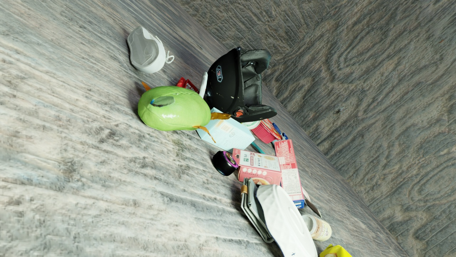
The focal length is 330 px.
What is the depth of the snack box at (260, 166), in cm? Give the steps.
Opposite edges: (232, 157), (279, 165)
Actual size ≈ 12.4 cm
Size in pixels = √((279 - 232)² + (165 - 157)²) = 48 px
Depth = focal length × actual size / size in pixels = 330 × 12.4 / 48 = 85.2 cm
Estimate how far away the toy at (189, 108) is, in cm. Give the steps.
Opposite edges: (139, 99), (228, 118)
Actual size ≈ 19.8 cm
Size in pixels = √((228 - 139)² + (118 - 99)²) = 91 px
Depth = focal length × actual size / size in pixels = 330 × 19.8 / 91 = 71.8 cm
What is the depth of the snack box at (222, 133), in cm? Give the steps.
Opposite edges: (196, 130), (255, 139)
Actual size ≈ 16.0 cm
Size in pixels = √((255 - 196)² + (139 - 130)²) = 60 px
Depth = focal length × actual size / size in pixels = 330 × 16.0 / 60 = 88.0 cm
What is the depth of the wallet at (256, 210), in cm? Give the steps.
Opposite edges: (245, 178), (266, 242)
Actual size ≈ 14.7 cm
Size in pixels = √((266 - 245)² + (242 - 178)²) = 67 px
Depth = focal length × actual size / size in pixels = 330 × 14.7 / 67 = 72.4 cm
